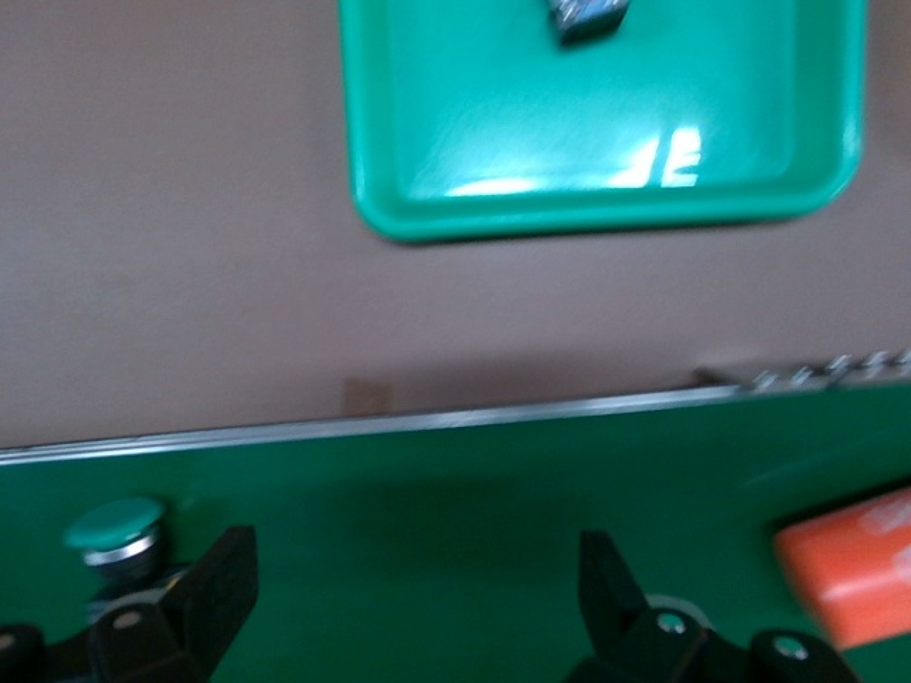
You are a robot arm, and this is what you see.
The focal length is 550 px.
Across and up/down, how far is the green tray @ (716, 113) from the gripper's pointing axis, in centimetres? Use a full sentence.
The sideways and vertical offset from the gripper's axis to the green tray @ (716, 113) is 14.8 centimetres to the right and 16.6 centimetres up.
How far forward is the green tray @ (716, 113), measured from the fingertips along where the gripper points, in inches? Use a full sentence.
To be level with the green tray @ (716, 113), the gripper must still advance 5.6 inches.
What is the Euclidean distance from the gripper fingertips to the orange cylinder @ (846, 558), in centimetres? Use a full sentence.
Measured at the fingertips, my distance to the orange cylinder @ (846, 558) is 18.1 centimetres.
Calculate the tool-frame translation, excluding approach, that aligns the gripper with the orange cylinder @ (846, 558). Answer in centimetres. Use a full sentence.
The sideways and vertical offset from the gripper's axis to the orange cylinder @ (846, 558) is 17.0 centimetres to the right and 3.5 centimetres down.
